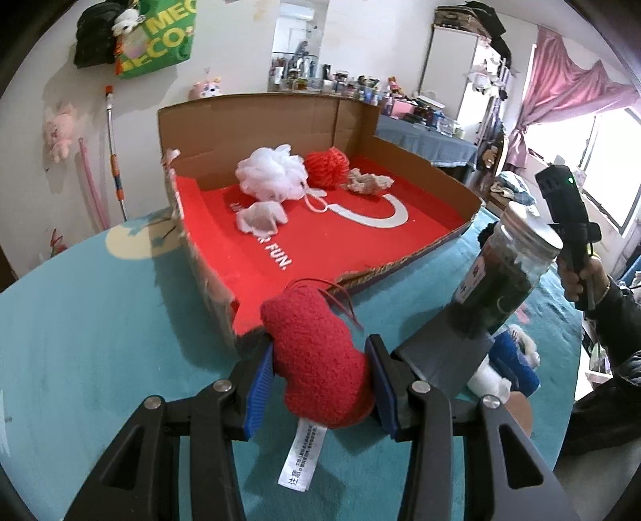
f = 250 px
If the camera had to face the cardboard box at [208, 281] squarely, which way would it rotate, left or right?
left
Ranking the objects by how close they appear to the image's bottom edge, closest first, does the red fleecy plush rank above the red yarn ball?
yes
